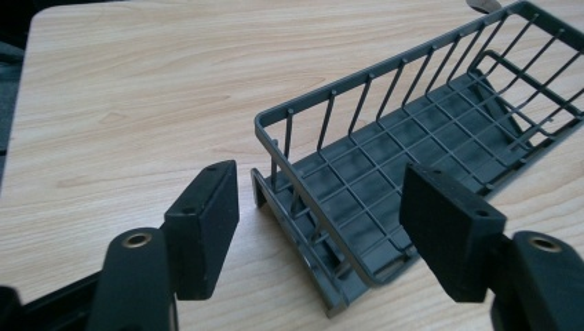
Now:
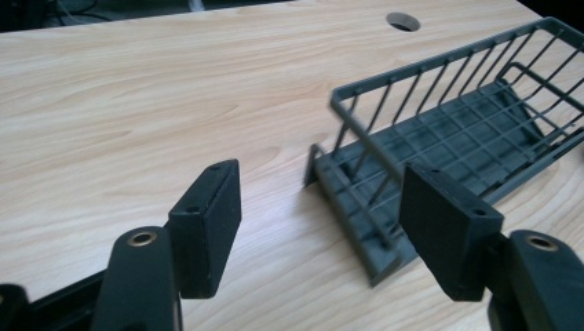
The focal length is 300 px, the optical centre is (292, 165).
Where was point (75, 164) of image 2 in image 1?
[185, 122]
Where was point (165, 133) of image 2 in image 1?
[260, 100]
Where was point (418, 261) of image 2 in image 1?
hidden
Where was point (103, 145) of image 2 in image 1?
[207, 107]
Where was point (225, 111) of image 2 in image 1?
[312, 83]
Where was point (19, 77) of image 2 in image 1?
[131, 43]
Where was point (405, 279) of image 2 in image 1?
hidden
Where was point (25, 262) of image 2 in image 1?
[155, 201]
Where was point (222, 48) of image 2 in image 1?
[306, 24]
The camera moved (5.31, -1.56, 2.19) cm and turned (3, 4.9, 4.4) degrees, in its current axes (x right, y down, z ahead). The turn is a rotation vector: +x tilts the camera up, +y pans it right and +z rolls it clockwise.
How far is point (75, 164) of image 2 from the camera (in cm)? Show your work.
In image 1: (185, 122)
Lens distortion: small
Corrected for the turn = (185, 122) rotated by (-3, -4.9, -4.4) degrees = (153, 146)
Shift in x = 153 - 75 = 78 px
Pixels from centre = 153 - 292 = -139 px
Depth = (focal length * move right - pixels from centre * move ahead) / shift = (300 * 5.31 - (-139) * 2.19) / 78 = (1593 - (-304.41)) / 78 = 1897.41 / 78 = 24.3 cm
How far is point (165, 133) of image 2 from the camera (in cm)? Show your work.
In image 1: (260, 100)
Lens distortion: small
Corrected for the turn = (260, 100) rotated by (-3, -4.9, -4.4) degrees = (230, 119)
Shift in x = 230 - 165 = 65 px
Pixels from centre = 230 - 292 = -62 px
Depth = (focal length * move right - pixels from centre * move ahead) / shift = (300 * 5.31 - (-62) * 2.19) / 65 = (1593 - (-135.78)) / 65 = 1728.78 / 65 = 26.6 cm
